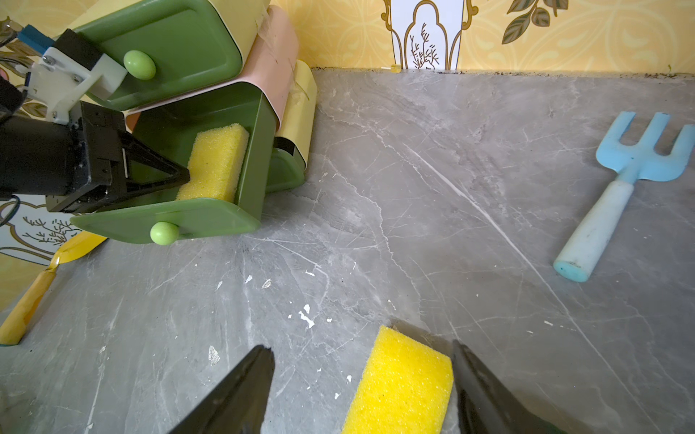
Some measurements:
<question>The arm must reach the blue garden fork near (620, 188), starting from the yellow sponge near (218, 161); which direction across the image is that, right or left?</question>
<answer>Right.</answer>
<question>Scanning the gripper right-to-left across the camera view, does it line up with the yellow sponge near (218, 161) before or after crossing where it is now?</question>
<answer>After.</answer>
